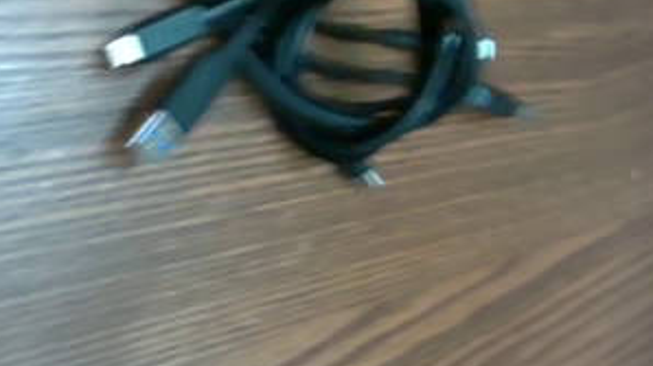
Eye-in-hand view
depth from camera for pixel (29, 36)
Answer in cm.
20.7 cm or so.
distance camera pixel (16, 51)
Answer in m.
Pixel (16, 51) sits about 0.205 m away.
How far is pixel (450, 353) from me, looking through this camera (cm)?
About 31.2 cm.
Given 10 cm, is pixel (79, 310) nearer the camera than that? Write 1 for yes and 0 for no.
0
